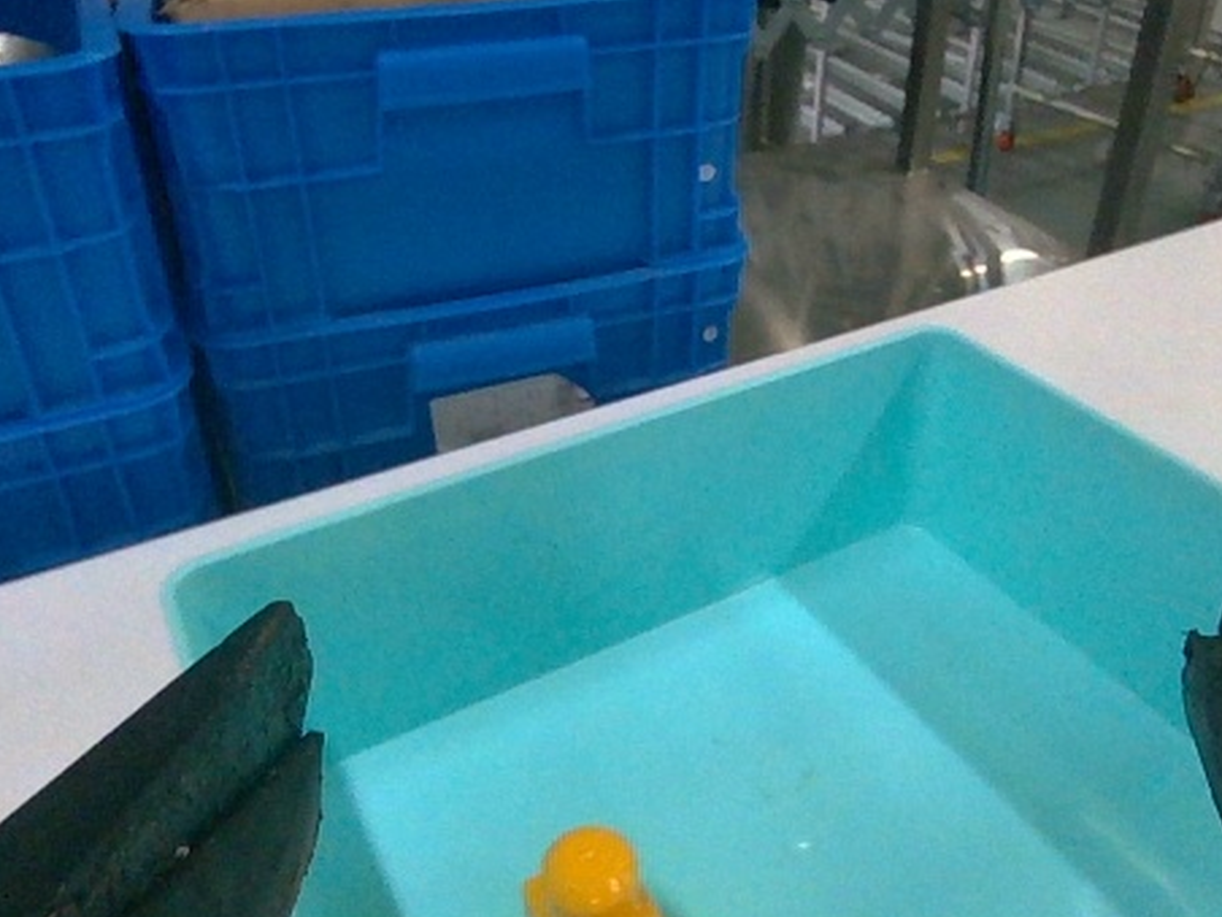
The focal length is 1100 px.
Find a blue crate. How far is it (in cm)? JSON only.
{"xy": [363, 160], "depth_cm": 53.5}
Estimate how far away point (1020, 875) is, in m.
0.346
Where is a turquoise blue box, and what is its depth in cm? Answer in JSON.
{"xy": [834, 626], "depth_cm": 44.0}
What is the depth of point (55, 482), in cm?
50.1
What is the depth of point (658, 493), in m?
0.412
